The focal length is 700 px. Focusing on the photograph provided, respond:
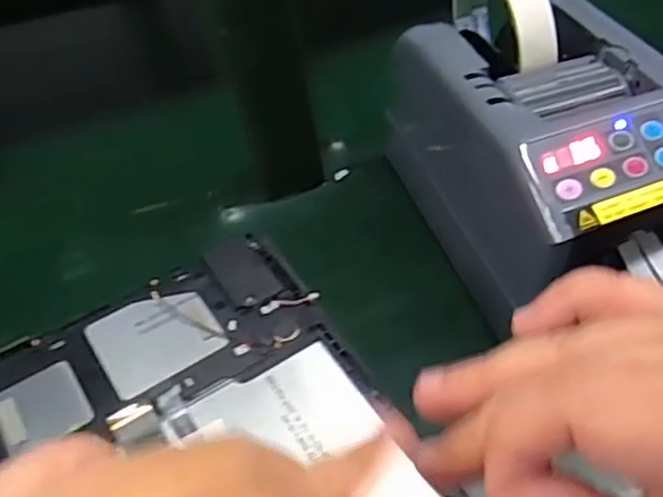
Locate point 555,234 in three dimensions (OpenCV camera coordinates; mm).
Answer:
(93, -6, 279)

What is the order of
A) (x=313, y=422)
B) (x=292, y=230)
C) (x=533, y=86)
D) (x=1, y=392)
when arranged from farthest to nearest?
(x=292, y=230) → (x=533, y=86) → (x=1, y=392) → (x=313, y=422)

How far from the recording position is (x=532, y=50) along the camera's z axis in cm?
34.1

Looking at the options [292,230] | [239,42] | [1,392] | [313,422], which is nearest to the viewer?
[313,422]

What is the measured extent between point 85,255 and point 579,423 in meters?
0.401

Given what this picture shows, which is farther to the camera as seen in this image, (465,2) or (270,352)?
(465,2)

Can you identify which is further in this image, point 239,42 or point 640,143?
point 239,42

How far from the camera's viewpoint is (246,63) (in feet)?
1.355

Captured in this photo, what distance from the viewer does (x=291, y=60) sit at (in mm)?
415

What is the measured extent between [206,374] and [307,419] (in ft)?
0.141

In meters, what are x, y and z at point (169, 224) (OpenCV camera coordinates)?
(-0.099, -0.015, 0.484)

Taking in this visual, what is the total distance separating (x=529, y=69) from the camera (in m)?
0.347

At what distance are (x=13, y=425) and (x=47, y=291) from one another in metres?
0.198

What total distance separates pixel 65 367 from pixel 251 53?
0.202 meters

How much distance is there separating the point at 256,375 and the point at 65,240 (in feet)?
0.896

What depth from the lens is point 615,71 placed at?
335mm

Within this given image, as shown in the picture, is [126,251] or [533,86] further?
[126,251]

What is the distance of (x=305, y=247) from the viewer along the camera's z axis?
0.458 metres

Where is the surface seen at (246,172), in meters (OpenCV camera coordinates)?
(-0.049, -0.047, 0.463)

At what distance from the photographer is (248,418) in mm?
260

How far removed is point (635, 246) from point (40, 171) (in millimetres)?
430

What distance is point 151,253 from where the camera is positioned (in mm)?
468

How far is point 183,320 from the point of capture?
29.3cm
